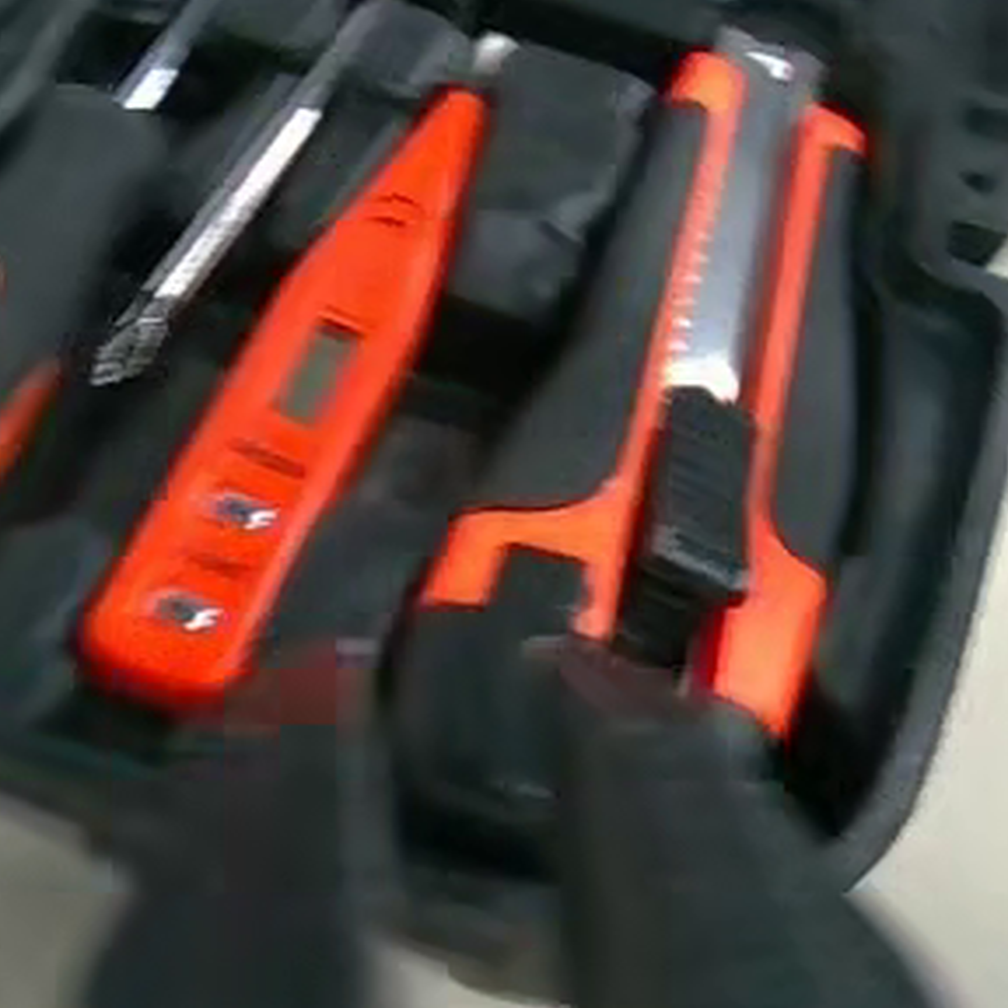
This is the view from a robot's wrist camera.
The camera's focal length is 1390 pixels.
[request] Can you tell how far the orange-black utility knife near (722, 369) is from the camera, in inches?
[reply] 5.9 inches
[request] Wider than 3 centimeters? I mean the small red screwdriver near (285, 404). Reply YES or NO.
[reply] NO
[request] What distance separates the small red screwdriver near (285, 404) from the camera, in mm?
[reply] 151 millimeters
